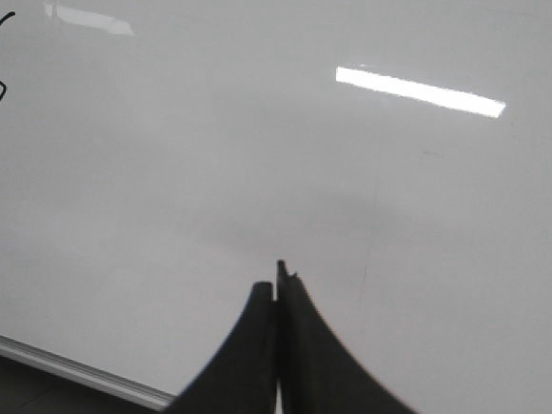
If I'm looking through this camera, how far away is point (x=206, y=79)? 13 inches.
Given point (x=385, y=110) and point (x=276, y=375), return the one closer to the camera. Point (x=276, y=375).
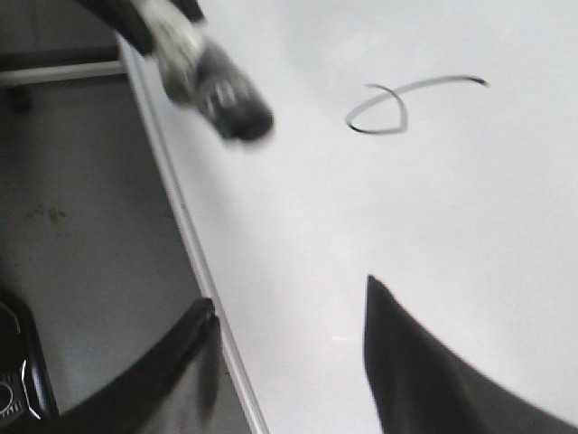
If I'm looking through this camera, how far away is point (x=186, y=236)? 17 inches.
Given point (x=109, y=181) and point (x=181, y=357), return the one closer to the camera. Point (x=181, y=357).
